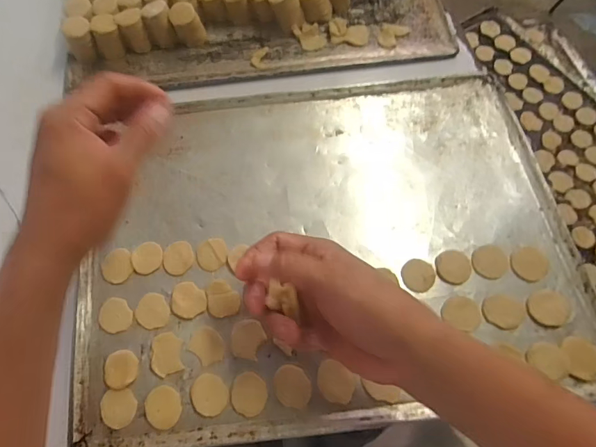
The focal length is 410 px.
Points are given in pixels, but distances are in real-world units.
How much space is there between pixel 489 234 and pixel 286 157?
205 mm

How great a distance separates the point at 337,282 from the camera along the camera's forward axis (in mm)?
271

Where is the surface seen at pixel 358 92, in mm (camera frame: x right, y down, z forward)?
(63, -146, 467)

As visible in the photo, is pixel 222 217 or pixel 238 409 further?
pixel 222 217

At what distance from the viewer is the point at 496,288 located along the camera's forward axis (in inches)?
16.00

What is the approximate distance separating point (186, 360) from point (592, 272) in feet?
1.919

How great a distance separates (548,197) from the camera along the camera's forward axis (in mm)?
442

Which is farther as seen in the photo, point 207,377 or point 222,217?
point 222,217

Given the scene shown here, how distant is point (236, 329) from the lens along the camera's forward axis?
0.360 meters

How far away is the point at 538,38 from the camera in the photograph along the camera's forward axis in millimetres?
748

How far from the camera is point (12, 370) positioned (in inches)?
9.02

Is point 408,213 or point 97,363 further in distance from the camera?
point 408,213

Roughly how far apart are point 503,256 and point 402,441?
0.278 metres

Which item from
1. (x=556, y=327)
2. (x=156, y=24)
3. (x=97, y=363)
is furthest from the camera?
(x=156, y=24)

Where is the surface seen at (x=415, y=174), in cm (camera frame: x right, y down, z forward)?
(11.4, -5.1, 44.0)

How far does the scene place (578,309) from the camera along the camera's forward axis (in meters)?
0.402

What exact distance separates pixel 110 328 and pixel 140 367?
0.043 meters

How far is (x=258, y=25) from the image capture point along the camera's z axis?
48.5cm

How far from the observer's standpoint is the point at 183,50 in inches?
18.36

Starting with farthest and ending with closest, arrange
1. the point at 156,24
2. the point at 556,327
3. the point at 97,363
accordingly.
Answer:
1. the point at 156,24
2. the point at 556,327
3. the point at 97,363

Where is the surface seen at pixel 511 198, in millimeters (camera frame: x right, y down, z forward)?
(203, -26, 443)

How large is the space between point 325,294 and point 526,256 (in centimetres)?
23.3

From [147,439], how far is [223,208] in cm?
21.0
